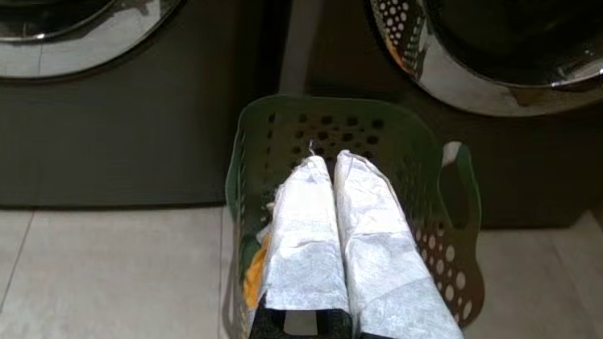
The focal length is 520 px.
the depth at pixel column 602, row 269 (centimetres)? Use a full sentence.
Pixel column 602, row 269 lies at roughly 105.0 centimetres from the camera.
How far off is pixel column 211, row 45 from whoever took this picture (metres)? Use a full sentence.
The camera is separated from pixel column 211, row 45 by 0.750 metres.
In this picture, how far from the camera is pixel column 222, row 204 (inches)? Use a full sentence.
The depth of pixel column 222, row 204 is 39.5 inches.
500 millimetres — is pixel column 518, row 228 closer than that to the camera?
no
